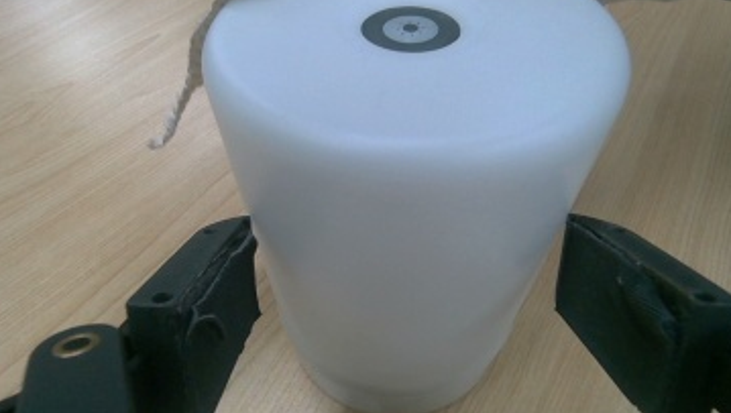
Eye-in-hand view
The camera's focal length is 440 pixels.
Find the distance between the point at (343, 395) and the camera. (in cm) approx. 14.3cm
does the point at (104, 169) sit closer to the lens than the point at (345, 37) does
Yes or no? no
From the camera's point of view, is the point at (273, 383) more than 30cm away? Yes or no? no
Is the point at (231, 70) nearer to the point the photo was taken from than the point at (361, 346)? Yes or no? yes
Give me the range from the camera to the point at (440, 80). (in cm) approx. 7.1cm
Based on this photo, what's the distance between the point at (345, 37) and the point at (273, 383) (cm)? approx. 12.5cm
